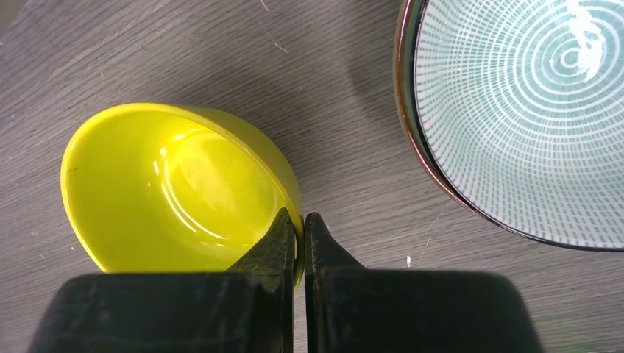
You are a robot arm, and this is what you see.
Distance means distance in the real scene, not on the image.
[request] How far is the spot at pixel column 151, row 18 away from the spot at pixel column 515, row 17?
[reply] 17.0cm.
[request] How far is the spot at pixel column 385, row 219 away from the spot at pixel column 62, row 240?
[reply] 24.5cm.
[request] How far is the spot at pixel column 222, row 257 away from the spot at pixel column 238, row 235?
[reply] 1.5cm.
